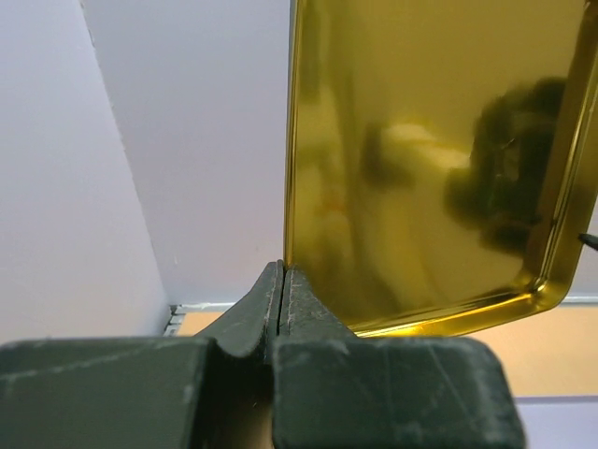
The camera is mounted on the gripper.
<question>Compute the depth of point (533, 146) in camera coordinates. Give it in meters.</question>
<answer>about 0.185 m</answer>
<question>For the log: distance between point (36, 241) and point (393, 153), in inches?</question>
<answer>about 18.0 in</answer>
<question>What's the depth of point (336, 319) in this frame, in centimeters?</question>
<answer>about 8.7 cm</answer>
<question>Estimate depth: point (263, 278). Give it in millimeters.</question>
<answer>about 122 mm</answer>
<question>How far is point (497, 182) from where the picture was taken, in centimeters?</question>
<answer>about 18.5 cm</answer>
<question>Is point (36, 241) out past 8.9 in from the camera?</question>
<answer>yep</answer>
